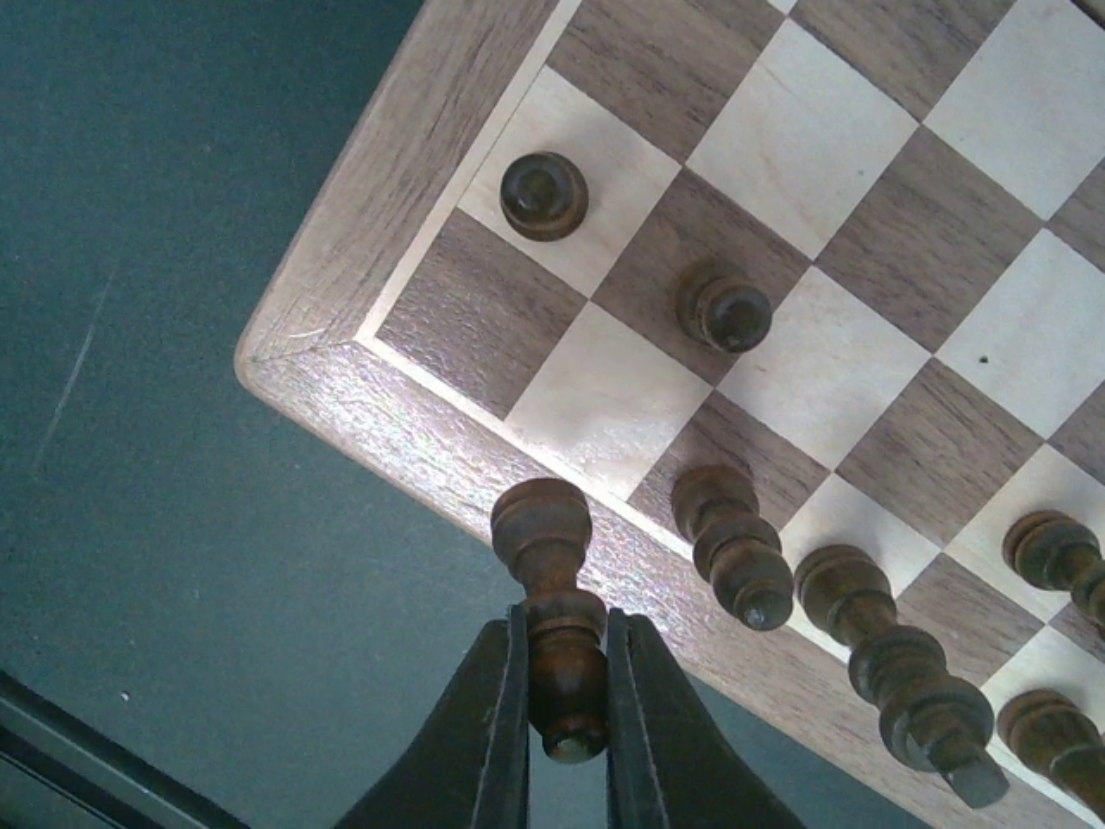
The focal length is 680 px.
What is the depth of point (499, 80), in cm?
12.0
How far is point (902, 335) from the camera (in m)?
0.130
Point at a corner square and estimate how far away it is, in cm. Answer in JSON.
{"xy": [627, 173], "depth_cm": 12.4}
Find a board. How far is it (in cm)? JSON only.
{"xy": [891, 163], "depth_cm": 12.1}
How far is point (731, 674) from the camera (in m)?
0.152
